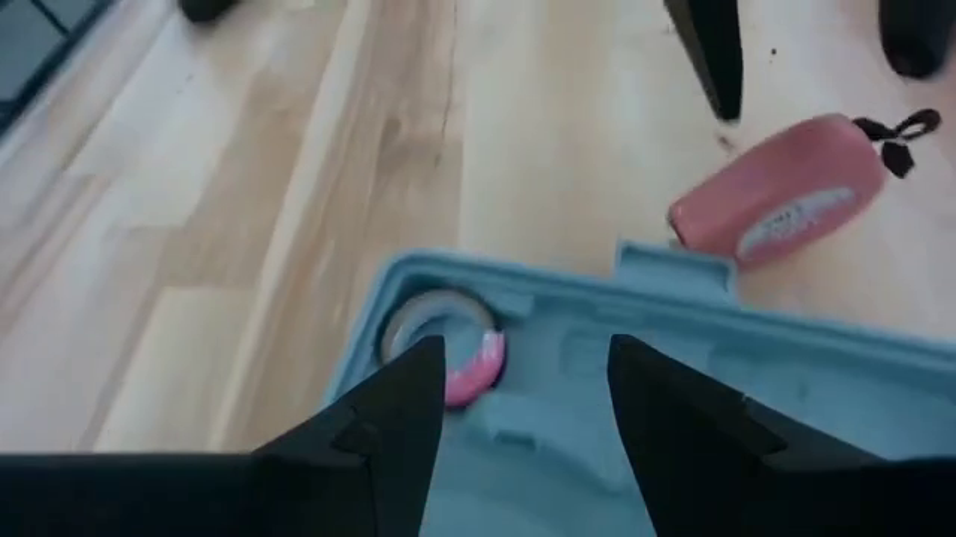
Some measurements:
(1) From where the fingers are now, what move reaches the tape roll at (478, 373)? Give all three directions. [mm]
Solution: 11 millimeters left, 31 millimeters down, 41 millimeters forward
